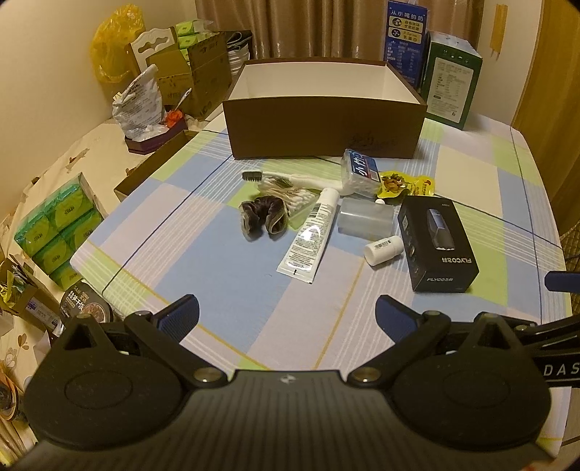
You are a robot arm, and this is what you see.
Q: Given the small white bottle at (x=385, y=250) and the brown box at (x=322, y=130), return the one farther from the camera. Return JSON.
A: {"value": "brown box"}
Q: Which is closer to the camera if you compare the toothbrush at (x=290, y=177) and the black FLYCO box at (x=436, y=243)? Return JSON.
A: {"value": "black FLYCO box"}
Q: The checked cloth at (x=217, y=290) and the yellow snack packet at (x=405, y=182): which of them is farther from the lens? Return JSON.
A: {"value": "yellow snack packet"}
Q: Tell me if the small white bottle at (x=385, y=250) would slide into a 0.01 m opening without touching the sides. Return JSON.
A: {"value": false}
